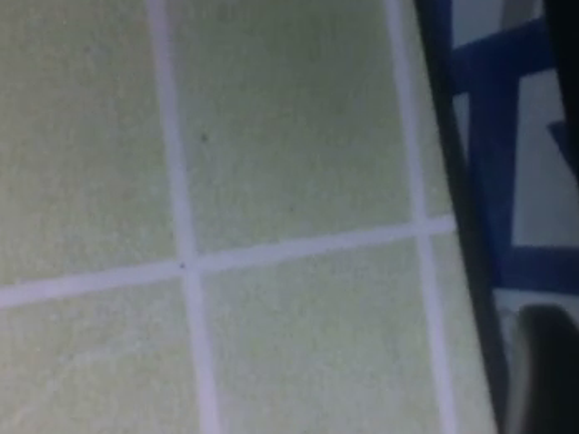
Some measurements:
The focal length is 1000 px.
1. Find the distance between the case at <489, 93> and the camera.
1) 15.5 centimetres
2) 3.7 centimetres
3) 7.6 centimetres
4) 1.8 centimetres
1
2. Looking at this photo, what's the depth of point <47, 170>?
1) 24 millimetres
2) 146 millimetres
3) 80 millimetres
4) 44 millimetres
2
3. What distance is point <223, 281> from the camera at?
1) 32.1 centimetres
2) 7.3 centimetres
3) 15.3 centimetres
3
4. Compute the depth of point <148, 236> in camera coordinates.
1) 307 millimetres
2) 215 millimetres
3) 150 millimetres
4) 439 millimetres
3
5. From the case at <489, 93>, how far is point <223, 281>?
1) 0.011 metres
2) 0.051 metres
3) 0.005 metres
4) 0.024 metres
2
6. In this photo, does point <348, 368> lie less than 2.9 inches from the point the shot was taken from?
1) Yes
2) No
2
